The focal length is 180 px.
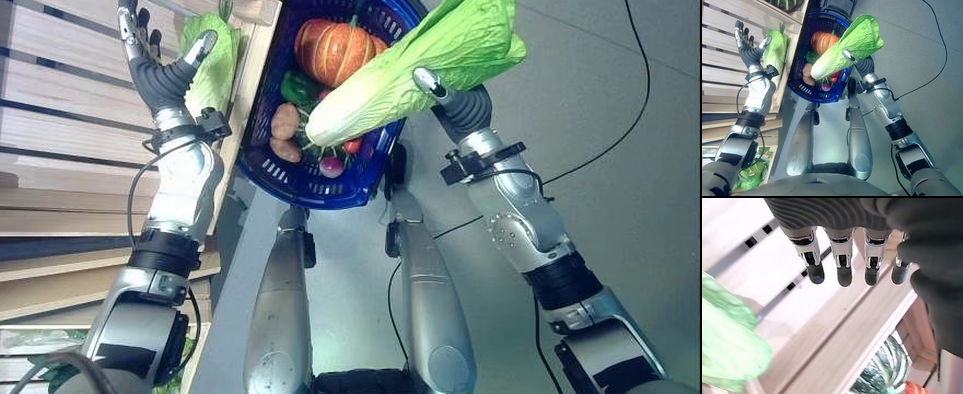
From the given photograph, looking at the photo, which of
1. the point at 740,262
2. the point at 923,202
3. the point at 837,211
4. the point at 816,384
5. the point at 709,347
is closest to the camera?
the point at 923,202

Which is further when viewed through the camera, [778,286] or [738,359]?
[778,286]

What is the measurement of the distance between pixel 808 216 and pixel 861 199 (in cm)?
3.0

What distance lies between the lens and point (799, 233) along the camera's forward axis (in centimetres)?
11.2

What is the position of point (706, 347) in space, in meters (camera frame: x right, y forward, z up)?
(-0.099, 0.157, -0.042)

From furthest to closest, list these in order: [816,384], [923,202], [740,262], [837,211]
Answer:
[740,262] > [816,384] > [837,211] > [923,202]

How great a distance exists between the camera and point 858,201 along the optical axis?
0.246ft

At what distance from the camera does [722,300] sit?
216mm

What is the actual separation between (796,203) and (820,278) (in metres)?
0.084

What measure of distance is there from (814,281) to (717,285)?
0.356 feet

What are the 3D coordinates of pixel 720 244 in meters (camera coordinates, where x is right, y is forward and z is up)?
(-0.121, 0.231, 0.054)

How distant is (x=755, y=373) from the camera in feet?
0.589

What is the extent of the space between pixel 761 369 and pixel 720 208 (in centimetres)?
17.3

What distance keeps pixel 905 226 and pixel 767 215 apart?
232mm

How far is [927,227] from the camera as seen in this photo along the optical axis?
0.049m

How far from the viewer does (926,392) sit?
39.2cm

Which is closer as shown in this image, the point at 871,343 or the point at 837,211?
the point at 837,211

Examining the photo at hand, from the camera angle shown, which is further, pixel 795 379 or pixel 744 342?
pixel 795 379

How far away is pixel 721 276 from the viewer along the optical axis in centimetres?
23.7

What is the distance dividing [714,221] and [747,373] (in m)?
0.162

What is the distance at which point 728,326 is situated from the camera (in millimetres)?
177

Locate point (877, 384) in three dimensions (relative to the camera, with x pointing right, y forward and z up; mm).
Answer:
(63, 241, -125)

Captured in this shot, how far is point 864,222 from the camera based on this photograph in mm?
88
